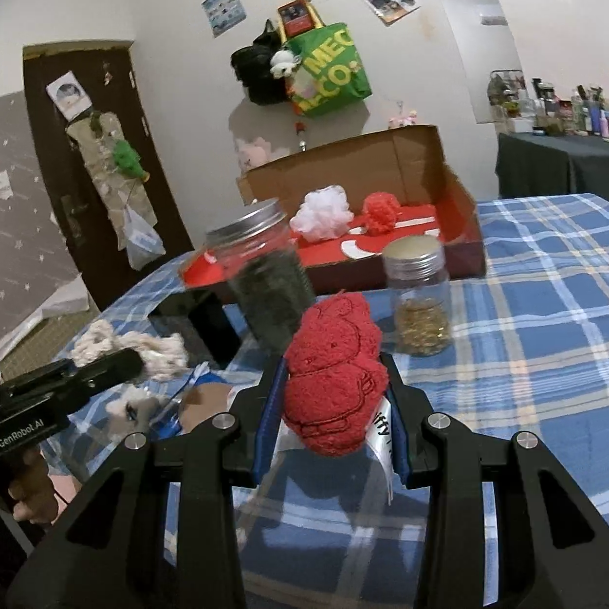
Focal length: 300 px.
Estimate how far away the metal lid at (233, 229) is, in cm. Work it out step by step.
Physical size ≈ 5.3 cm
Edges: (207, 243), (280, 205)
Size in the image = sqrt((280 - 207)^2 + (243 - 205)^2) = 82 px
Depth = focal length * physical size / size in the image = 300 * 5.3 / 82 = 19.4 cm
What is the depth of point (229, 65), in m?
1.172
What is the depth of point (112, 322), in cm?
44.5
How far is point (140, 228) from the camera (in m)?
1.272
